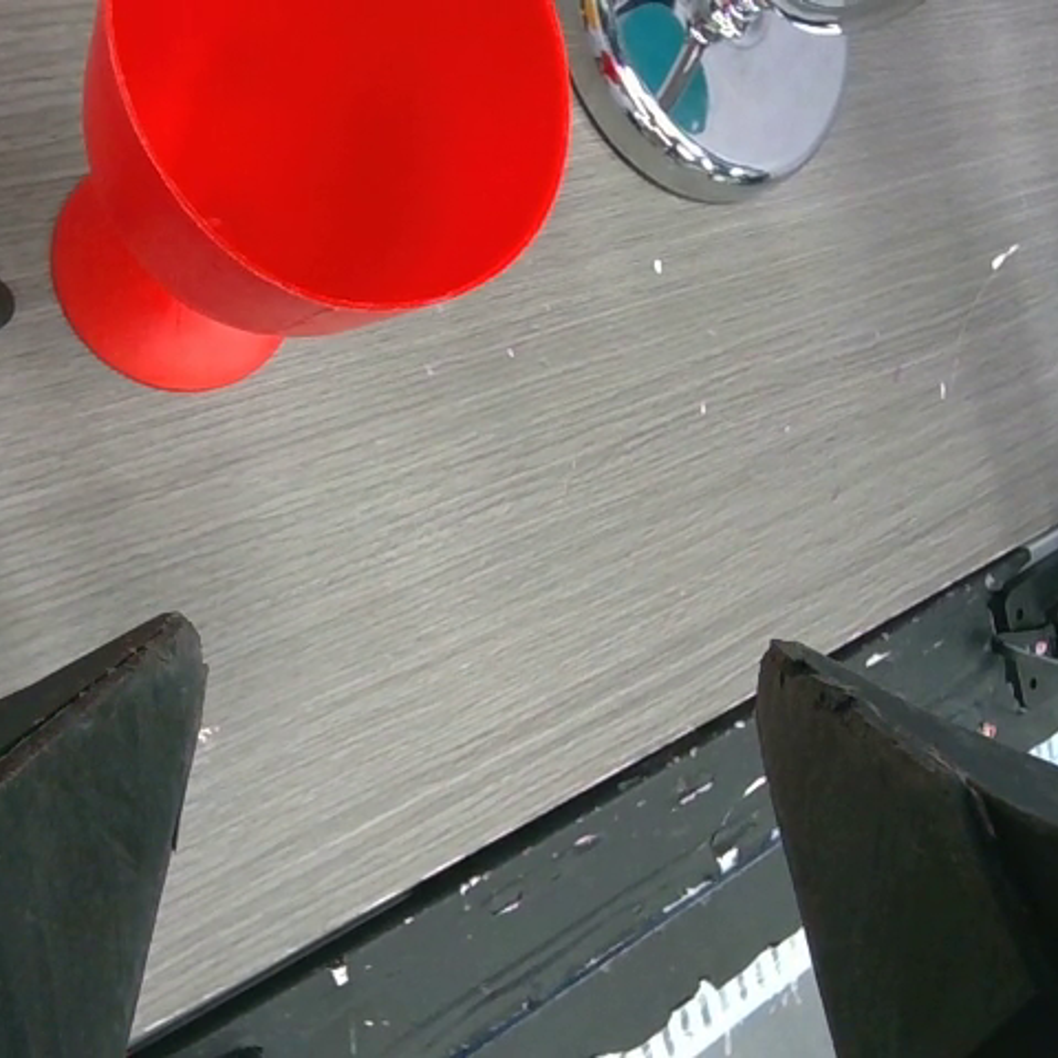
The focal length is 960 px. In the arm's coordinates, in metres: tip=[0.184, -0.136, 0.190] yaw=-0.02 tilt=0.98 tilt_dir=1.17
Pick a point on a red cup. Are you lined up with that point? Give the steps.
Red cup: pixel (318, 188)
Going straight down, the gripper lands at: (217, 592)
Gap right in the image ≈ 0.001 m
Gap up in the image ≈ 0.100 m
Image right, in the arm's axes = (cos(yaw), sin(yaw)) = (cos(-0.02), sin(-0.02)) = (1.000, -0.020)
Image up, in the arm's axes = (-sin(yaw), cos(yaw)) = (0.020, 1.000)
Move = gap right × image right + gap up × image up = 0.001 × (1.000, -0.020) + 0.100 × (0.020, 1.000) = (0.003, 0.100) m
New position = tip + move = (0.184, -0.136) + (0.003, 0.100) = (0.187, -0.036) m
Length of the move = √(0.003² + 0.100²) = 0.100 m
Lined up (within 0.02 m)? 0.100 ≥ 0.02, so no
